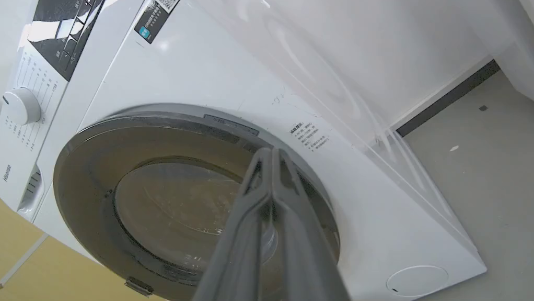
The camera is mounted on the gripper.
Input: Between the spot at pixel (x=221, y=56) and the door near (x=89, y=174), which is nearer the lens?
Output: spot at pixel (x=221, y=56)
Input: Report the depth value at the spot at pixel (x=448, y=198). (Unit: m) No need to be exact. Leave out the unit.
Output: 0.64
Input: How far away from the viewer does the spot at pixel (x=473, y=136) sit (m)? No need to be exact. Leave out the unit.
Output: 0.69
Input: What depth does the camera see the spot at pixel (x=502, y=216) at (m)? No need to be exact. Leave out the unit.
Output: 0.53
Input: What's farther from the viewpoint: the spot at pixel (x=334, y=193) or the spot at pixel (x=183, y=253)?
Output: spot at pixel (x=183, y=253)
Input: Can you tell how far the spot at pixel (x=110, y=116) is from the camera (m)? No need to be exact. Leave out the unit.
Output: 0.37
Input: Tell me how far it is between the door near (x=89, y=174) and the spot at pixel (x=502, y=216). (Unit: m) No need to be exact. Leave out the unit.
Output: 0.79
